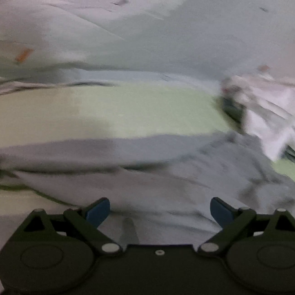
Query: Is the spot at (69,143) more remote from the camera than the spot at (61,40)? Reply YES or NO.
Result: NO
Query: How far is the spot at (188,23) from me, looking through this camera?
Result: 0.374 metres
Query: Estimate how far from the lens the crumpled grey garment at (181,181) is.
Result: 0.244 metres
Query: Looking at this photo, is the spot at (226,71) farther from the camera than the spot at (106,134)? Reply YES or NO.
Result: YES
Query: What's the distance to the spot at (130,190) from the camera position?
Result: 0.218 metres
